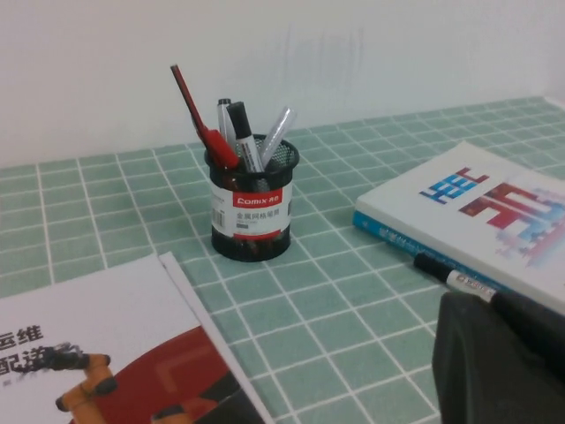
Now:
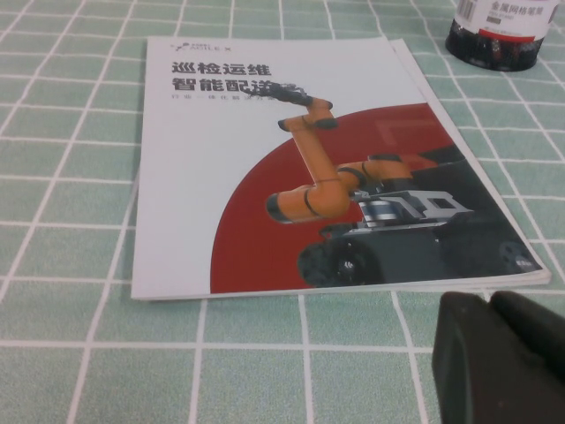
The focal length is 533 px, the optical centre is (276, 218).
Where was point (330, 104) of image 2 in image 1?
[108, 358]
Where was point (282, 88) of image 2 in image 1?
[57, 352]
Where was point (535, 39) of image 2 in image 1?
[281, 230]
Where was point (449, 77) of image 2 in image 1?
[219, 282]
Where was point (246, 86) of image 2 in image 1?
[17, 361]
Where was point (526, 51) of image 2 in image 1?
[278, 241]
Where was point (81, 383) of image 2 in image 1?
out of view
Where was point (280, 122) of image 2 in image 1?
[58, 401]
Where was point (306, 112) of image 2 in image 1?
[84, 377]
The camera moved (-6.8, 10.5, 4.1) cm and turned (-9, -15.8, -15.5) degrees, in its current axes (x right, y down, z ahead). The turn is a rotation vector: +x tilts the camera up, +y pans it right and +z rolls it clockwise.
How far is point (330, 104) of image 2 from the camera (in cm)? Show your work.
Match in image 1: (108, 358)
Lens distortion: small
With the camera's turn undone = (108, 358) rotated by (9, 15.8, 15.5) degrees = (243, 240)
Disparity in y = 240 − 104 = 136 px
Pixels from centre = 240 − 218 = 22 px
Depth = (focal length × move down − pixels from centre × move ahead) / disparity = (533 × 10.5 − 22 × 4.1) / 136 = (5596.5 − 90.2) / 136 = 5506.3 / 136 = 40.5 cm
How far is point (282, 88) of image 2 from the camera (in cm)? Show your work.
Match in image 1: (57, 352)
Lens distortion: small
With the camera's turn undone = (57, 352) rotated by (9, 15.8, 15.5) degrees = (202, 221)
Disparity in y = 221 − 88 = 133 px
Pixels from centre = 221 − 218 = 3 px
Depth = (focal length × move down − pixels from centre × move ahead) / disparity = (533 × 10.5 − 3 × 4.1) / 133 = (5596.5 − 12.3) / 133 = 5584.2 / 133 = 42.0 cm
